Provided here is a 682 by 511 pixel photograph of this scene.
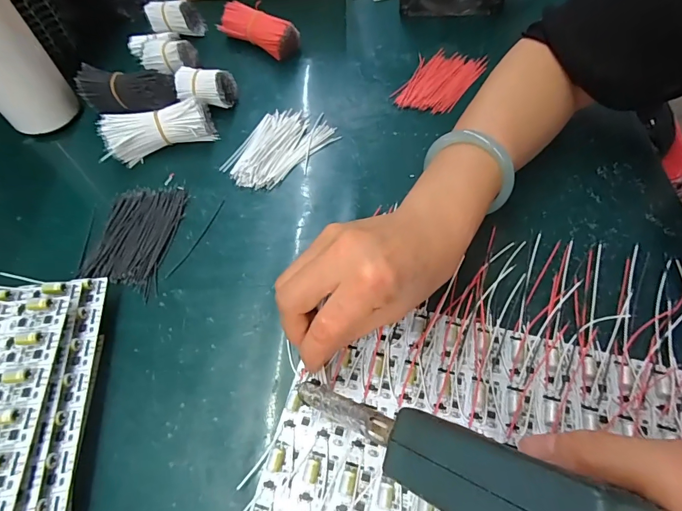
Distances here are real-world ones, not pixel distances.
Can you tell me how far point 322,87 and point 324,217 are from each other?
159 mm

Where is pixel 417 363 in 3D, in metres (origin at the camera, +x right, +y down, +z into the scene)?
(0.052, 0.073, 0.264)

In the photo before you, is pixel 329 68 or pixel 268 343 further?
pixel 329 68

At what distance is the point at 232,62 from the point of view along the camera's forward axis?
1.377 feet

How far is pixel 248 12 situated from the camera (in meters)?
0.42

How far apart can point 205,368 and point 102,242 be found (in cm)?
13.8

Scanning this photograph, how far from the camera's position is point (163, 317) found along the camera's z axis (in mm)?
290

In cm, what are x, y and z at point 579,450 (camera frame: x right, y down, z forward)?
(9.5, 7.8, 15.6)

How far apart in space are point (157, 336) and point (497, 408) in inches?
9.29

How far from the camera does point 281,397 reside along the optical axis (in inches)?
10.22

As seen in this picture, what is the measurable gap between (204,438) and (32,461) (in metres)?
0.09

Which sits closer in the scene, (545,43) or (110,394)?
(110,394)

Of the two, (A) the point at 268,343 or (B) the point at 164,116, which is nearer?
(A) the point at 268,343

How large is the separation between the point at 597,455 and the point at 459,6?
0.47 meters

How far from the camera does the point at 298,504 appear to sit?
228mm

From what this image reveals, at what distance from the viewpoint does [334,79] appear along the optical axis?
0.41 metres

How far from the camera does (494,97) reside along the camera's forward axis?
31.0 cm

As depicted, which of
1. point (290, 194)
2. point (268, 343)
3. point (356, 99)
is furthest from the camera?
point (356, 99)

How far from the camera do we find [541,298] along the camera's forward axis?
0.937 feet

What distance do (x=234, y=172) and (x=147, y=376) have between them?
7.11 inches

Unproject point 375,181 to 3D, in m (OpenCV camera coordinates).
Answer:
(0.031, -0.065, 0.345)

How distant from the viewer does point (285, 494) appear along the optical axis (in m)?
0.23

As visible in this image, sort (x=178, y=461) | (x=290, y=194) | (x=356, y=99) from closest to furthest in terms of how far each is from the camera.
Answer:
(x=178, y=461), (x=290, y=194), (x=356, y=99)
